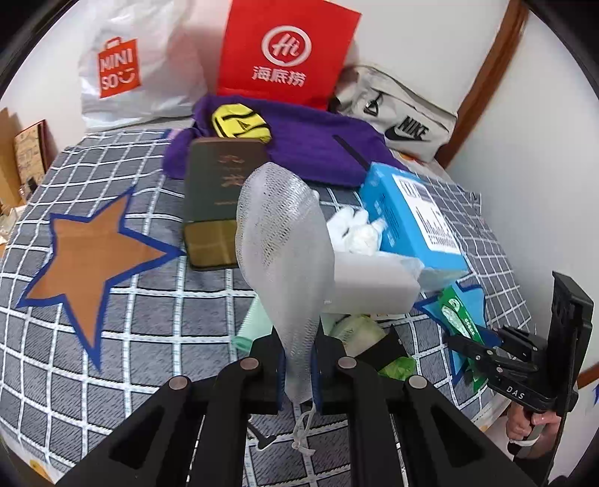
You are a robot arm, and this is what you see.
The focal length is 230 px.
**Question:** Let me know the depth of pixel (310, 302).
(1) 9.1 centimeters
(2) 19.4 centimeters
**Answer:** 1

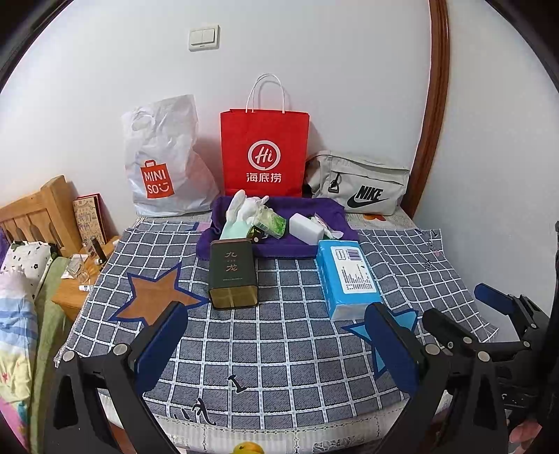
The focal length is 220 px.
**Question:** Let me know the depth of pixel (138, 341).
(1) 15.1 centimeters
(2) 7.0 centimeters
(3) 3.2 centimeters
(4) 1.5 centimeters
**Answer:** 2

